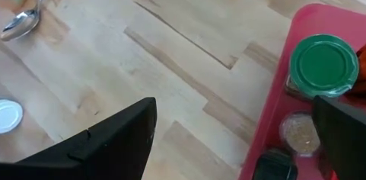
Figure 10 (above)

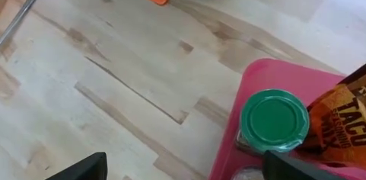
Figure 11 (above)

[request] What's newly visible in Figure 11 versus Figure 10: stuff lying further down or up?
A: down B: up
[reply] B
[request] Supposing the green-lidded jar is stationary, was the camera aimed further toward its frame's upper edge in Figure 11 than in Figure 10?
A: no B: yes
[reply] B
